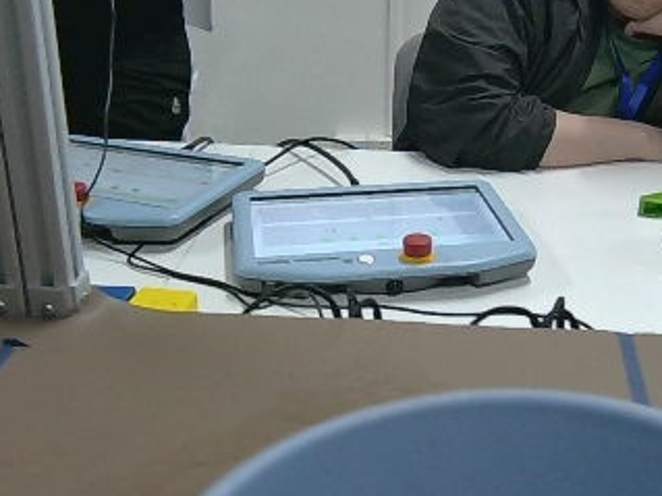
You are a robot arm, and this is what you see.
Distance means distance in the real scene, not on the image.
point-to-point distance pixel <75, 306>–pixel <229, 272>:
31.6 cm
pixel <607, 185> or pixel <229, 272> in front:
pixel <229, 272>
pixel <335, 1> distance from viewpoint:
247.5 cm
pixel <604, 227> → pixel <607, 185> length:
13.7 cm
camera range gap pixel <604, 77> over pixel <604, 227>:
23.9 cm
more distant: pixel <123, 150> or pixel <75, 306>:
pixel <123, 150>
